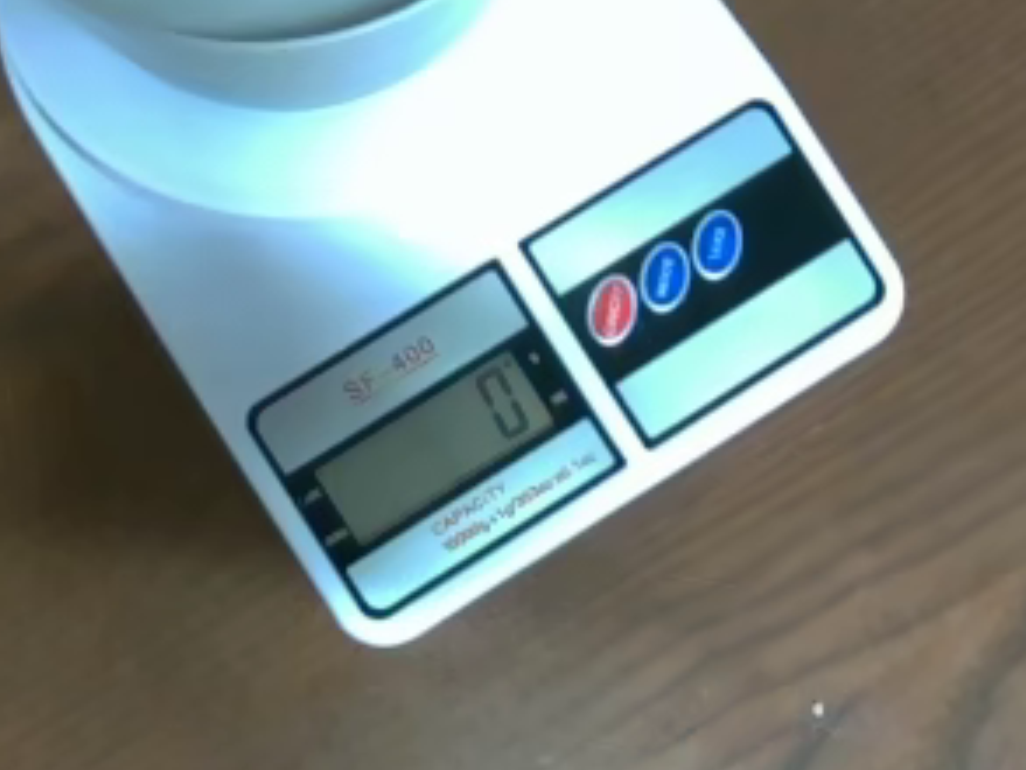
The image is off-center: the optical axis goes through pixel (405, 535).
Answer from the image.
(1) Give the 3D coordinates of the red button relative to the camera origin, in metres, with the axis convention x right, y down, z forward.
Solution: (0.046, -0.050, 0.257)
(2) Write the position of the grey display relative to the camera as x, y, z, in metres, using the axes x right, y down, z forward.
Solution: (0.012, -0.023, 0.255)
